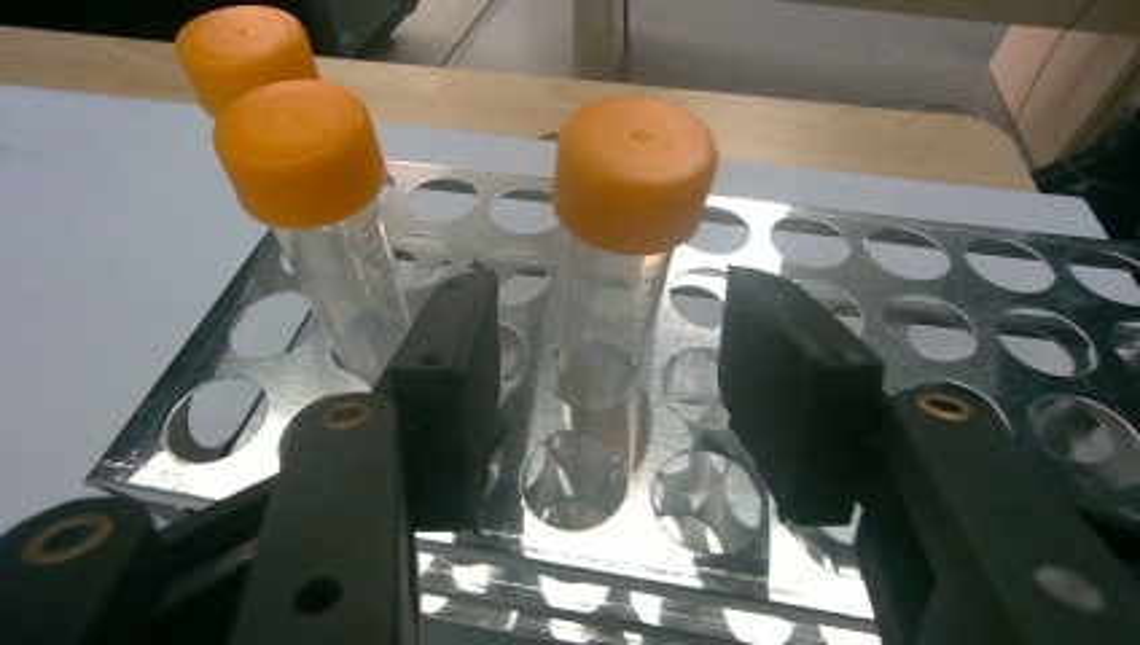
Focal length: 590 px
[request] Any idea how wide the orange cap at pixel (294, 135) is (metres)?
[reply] 0.019 metres.
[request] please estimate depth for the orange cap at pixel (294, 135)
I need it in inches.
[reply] 3.0 inches.
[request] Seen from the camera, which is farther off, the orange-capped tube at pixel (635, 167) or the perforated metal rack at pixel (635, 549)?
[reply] The perforated metal rack.
